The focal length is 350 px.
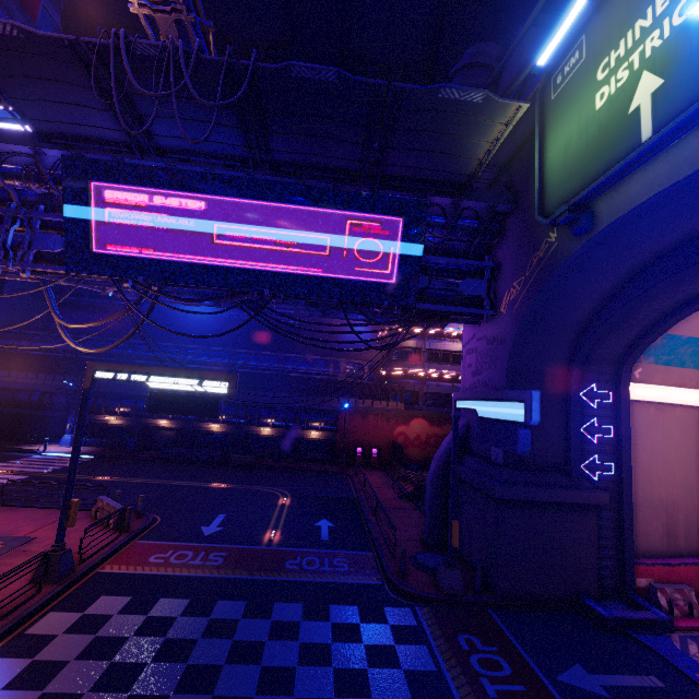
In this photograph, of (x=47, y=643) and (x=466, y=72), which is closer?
(x=47, y=643)

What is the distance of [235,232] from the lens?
13922 mm

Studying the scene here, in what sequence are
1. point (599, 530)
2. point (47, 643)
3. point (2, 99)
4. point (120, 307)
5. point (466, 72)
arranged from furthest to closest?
point (120, 307) > point (466, 72) > point (599, 530) > point (47, 643) > point (2, 99)

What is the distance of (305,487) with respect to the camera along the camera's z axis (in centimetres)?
2617

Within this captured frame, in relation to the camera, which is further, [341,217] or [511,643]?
[341,217]

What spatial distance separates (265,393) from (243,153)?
26066 millimetres

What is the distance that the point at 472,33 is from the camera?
190 feet

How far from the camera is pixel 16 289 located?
119ft

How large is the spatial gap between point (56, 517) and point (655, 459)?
2731 cm

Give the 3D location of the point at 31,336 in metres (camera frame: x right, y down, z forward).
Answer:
(-31.40, -1.24, 34.47)

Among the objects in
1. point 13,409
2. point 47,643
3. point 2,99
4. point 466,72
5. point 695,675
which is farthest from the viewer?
point 13,409

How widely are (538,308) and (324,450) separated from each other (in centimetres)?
2813

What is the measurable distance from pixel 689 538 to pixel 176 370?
22184mm

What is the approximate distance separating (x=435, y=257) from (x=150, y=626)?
634 inches

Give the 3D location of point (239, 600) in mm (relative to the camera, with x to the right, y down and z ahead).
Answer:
(-3626, 8281, 11547)

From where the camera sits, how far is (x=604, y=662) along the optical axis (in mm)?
9992

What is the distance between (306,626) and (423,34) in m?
83.2

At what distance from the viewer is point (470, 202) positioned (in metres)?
14.5

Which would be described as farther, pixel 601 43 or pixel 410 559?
pixel 410 559

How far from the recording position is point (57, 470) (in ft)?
83.6

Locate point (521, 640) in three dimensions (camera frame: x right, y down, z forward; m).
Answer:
(5.24, 8.87, 10.66)

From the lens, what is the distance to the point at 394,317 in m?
17.5

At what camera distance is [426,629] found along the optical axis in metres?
10.8
